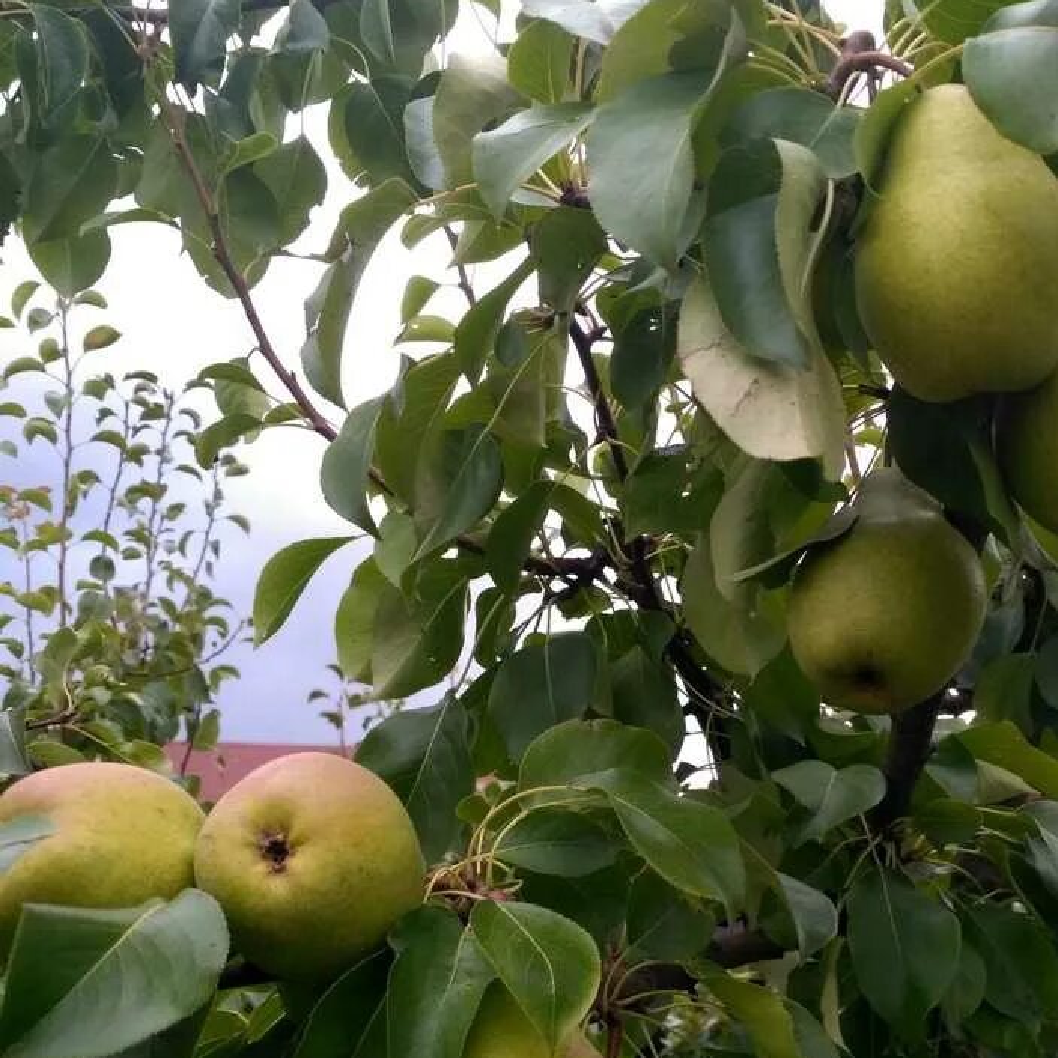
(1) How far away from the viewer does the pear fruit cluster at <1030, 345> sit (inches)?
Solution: Approx. 27.9 in
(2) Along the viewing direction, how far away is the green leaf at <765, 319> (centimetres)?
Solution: Approx. 70.5 cm
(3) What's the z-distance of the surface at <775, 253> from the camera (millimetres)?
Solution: Approx. 708 mm
